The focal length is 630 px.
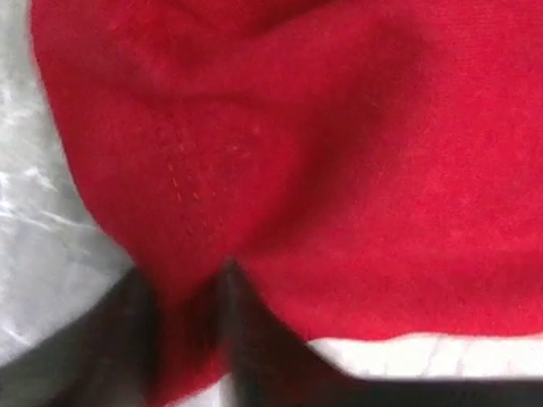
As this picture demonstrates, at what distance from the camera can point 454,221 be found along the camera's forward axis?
0.504ft

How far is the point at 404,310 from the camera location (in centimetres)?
16.5

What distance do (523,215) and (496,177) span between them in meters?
0.014

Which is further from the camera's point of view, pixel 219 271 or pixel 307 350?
pixel 219 271

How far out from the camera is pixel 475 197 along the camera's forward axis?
152 millimetres

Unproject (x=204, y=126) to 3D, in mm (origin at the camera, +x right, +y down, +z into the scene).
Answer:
(-15, -17, 134)

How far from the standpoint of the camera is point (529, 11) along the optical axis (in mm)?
131

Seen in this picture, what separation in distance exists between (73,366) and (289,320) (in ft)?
0.278

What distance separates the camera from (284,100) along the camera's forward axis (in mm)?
135

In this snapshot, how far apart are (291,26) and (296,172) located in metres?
0.033

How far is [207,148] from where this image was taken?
13.6 centimetres

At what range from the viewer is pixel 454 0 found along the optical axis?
4.99 inches

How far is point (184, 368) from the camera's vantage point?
0.142 m

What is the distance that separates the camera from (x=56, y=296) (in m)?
0.146

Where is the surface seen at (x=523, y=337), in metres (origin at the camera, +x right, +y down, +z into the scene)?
(0.068, 0.036, 0.177)

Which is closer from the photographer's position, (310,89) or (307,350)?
(307,350)

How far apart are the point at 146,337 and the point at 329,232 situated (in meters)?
0.050

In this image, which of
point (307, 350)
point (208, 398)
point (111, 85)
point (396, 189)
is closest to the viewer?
point (307, 350)

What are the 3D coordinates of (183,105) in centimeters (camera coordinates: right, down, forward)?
(-1.9, -2.1, 13.0)

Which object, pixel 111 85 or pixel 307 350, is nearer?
pixel 307 350

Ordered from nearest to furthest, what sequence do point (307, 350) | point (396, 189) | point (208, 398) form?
point (307, 350)
point (396, 189)
point (208, 398)

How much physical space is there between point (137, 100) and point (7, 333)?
0.069 m

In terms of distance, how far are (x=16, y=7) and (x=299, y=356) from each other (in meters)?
0.084
